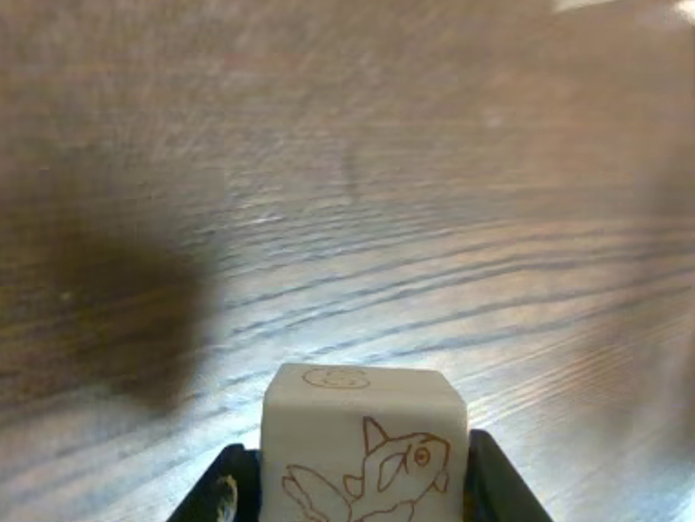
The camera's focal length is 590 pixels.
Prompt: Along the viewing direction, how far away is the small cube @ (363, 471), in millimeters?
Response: 82 mm.

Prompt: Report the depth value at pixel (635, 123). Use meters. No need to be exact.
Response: 0.23 m.

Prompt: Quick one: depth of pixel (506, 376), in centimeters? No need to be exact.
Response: 19 cm.

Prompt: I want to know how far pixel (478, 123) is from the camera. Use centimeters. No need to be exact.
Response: 17 cm.

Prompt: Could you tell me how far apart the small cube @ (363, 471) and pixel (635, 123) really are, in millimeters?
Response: 202 mm.

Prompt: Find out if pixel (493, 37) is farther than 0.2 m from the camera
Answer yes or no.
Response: No.

